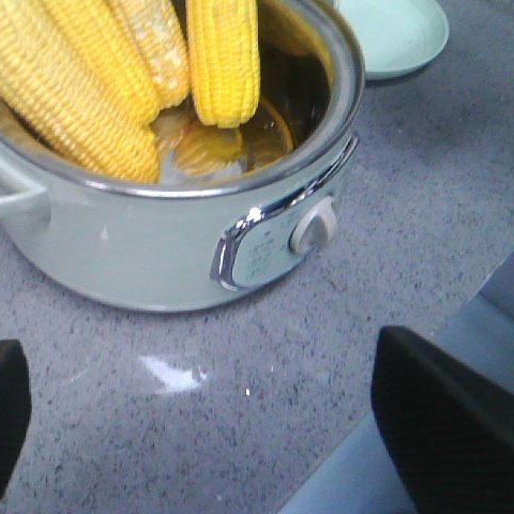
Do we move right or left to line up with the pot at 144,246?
Left.
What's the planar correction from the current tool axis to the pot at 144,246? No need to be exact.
3cm left, 4cm down.
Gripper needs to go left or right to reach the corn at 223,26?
Right.
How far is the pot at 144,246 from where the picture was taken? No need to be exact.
Approximately 28cm.
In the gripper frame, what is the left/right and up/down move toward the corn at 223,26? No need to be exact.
2cm right, 7cm up.
